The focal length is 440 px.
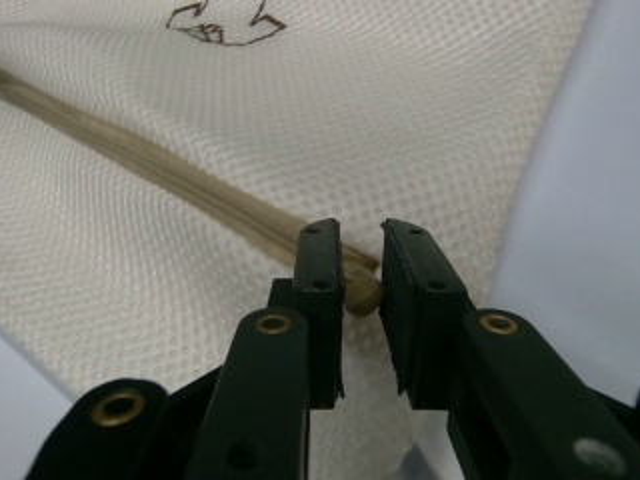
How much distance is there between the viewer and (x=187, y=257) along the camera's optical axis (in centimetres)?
13.9

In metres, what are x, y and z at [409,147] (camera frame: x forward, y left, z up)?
(0.144, -0.029, 0.031)

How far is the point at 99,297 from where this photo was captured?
0.505ft

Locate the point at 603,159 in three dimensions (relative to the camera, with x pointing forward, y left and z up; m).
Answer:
(0.160, -0.105, 0.030)

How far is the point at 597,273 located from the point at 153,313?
147 mm

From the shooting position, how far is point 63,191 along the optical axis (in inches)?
7.07

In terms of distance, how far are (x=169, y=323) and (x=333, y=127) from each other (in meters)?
0.086

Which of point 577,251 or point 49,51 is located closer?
point 577,251

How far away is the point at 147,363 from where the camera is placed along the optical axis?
5.16 inches

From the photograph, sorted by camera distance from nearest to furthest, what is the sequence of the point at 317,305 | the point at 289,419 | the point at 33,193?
the point at 289,419 → the point at 317,305 → the point at 33,193

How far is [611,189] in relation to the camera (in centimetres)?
15.5

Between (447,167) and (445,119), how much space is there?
1.22 inches

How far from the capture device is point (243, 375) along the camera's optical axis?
0.197 ft

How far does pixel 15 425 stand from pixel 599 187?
0.727 feet

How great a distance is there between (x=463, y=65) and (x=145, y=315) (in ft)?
0.488

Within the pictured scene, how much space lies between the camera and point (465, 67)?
0.168m

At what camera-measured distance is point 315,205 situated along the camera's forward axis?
0.124 metres

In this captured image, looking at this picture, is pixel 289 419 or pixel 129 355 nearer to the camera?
pixel 289 419

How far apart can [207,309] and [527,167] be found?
0.412ft

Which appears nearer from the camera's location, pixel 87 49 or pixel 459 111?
pixel 459 111

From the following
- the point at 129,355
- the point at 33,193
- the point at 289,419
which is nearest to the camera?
the point at 289,419

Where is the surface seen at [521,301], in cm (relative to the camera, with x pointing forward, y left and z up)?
(14.3, -6.7, -2.0)

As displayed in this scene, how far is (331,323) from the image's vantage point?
7.7cm
